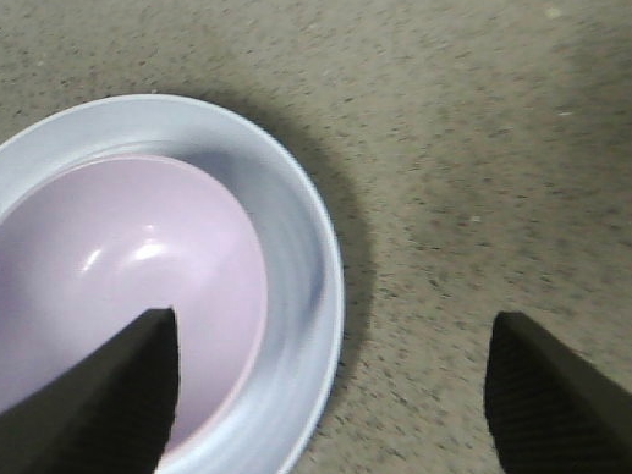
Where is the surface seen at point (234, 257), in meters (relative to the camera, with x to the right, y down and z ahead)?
(-0.038, 0.009, 0.283)

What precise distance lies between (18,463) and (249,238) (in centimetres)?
18.4

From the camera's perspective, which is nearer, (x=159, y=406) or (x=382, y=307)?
(x=159, y=406)

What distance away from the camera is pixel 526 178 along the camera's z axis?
291mm

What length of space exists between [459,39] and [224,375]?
21.1 centimetres

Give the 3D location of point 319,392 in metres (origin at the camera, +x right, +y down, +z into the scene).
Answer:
(0.002, 0.064, 0.254)

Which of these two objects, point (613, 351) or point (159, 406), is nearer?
point (159, 406)

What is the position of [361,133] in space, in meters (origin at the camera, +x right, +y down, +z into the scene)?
(0.024, -0.054, 0.315)

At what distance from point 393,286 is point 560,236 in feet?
0.267

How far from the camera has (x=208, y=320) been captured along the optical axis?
0.282 m

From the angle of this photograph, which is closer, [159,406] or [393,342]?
[159,406]

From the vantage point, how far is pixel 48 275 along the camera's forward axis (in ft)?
0.951

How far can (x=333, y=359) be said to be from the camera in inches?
10.02

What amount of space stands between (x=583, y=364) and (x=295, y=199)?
19.8 cm

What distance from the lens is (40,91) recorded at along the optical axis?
365 mm

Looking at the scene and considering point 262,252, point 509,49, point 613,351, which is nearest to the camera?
point 262,252

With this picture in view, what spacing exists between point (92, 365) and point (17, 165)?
0.868 feet

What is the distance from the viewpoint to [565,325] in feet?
0.879

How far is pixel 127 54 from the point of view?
36.0cm

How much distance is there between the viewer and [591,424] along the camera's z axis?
0.079 m

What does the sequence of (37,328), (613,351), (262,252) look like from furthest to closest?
(37,328) → (613,351) → (262,252)

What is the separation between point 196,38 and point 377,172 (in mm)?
141

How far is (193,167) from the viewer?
10.09 inches
